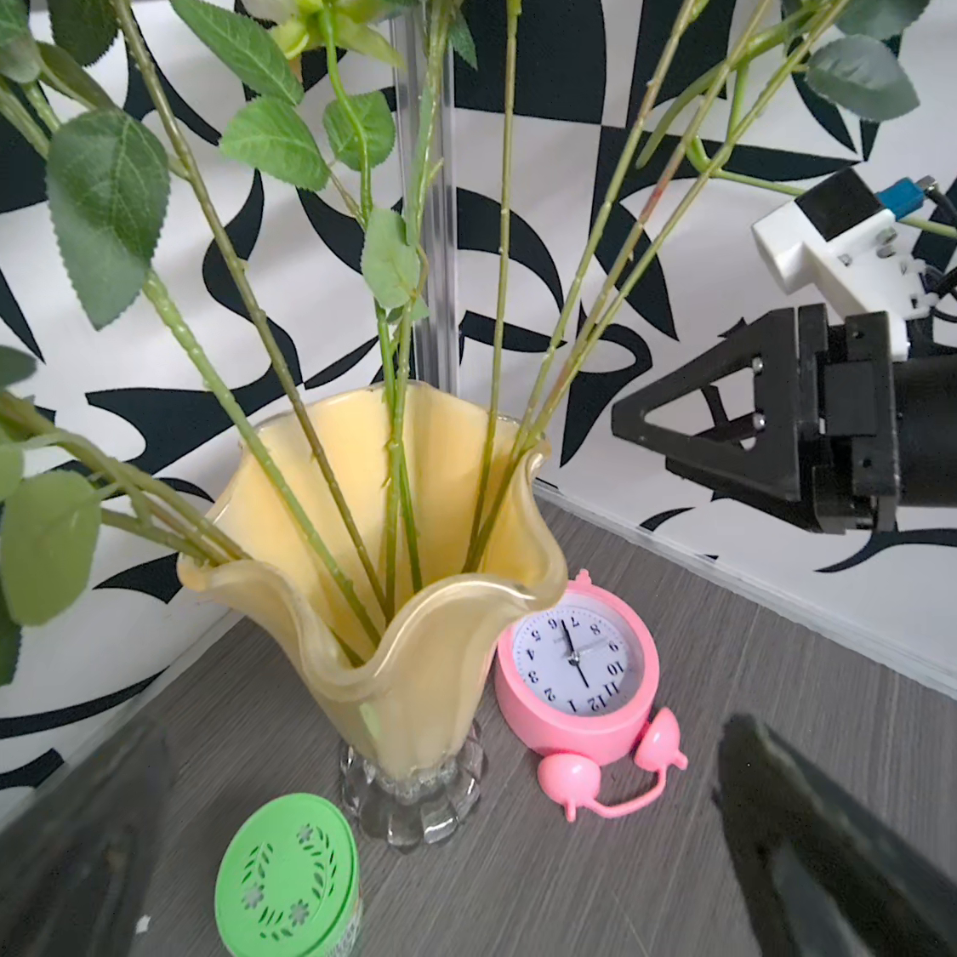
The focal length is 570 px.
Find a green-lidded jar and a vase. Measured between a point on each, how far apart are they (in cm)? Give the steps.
Green-lidded jar: at (290, 869), depth ≈ 27.9 cm
Vase: at (443, 611), depth ≈ 19.0 cm
Difference in the image plane ≈ 16.3 cm
Depth difference = 27.9 - 19.0 = 8.9 cm
Distance = sqrt(difference in the image plane^2 + depth difference^2) = sqrt(16.3^2 + 8.9^2) = 18.6 cm
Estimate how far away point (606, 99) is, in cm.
39.0
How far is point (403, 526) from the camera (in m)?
0.28
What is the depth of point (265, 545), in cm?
23.6
